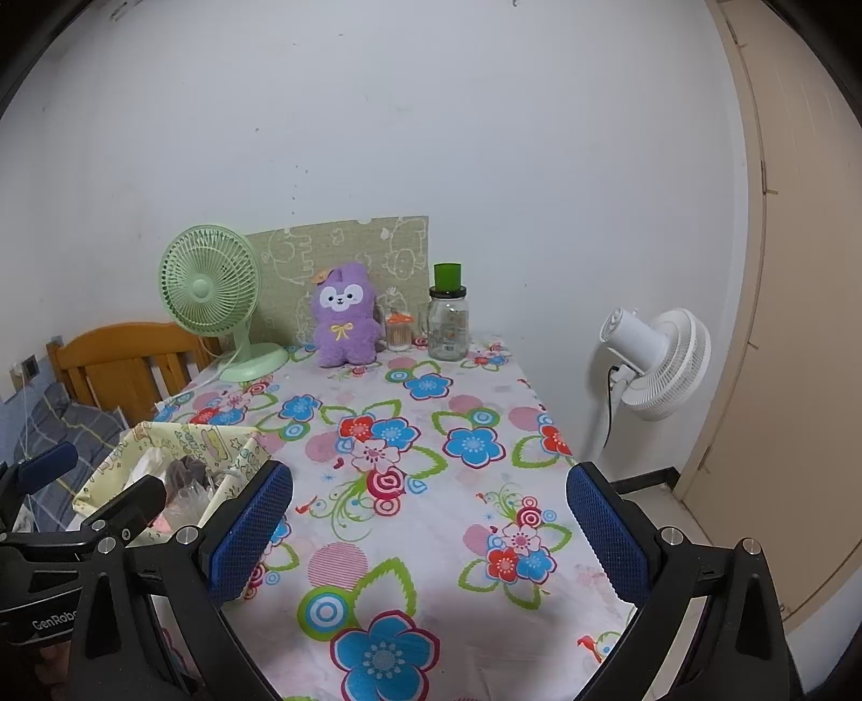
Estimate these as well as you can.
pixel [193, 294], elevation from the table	201 mm
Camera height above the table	277 mm
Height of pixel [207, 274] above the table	230 mm
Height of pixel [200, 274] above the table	233 mm
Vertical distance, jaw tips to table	187 mm
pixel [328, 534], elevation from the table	0 mm
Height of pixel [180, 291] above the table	211 mm
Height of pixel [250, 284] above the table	193 mm
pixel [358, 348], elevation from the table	34 mm
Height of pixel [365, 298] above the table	120 mm
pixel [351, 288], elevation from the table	141 mm
